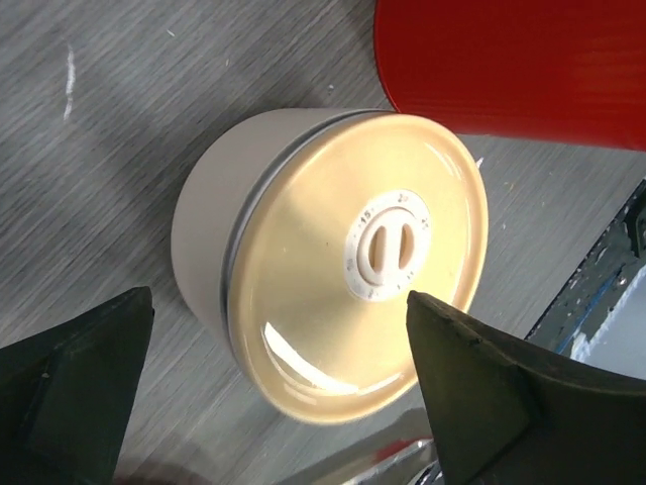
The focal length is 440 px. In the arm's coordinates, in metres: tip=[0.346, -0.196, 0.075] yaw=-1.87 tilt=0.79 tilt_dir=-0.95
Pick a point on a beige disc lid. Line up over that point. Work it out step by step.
Beige disc lid: at (366, 229)
Going straight down, the gripper lands at: (278, 297)
Error right in the picture ≈ 0.027 m
Error up in the picture ≈ 0.023 m
Picture right, in the arm's axes = (cos(yaw), sin(yaw)) = (cos(-1.87), sin(-1.87)) = (-0.295, -0.956)
Picture up, in the arm's axes = (-sin(yaw), cos(yaw)) = (0.956, -0.295)
Move = error right * picture right + error up * picture up = 0.027 * (-0.295, -0.956) + 0.023 * (0.956, -0.295) = (0.014, -0.033) m
New position = tip + move = (0.346, -0.196) + (0.014, -0.033) = (0.360, -0.229) m
Distance to move = sqrt(0.014^2 + (-0.033)^2) = 0.036 m
Already lined up (within 0.02 m)? 0.036 >= 0.02, so no
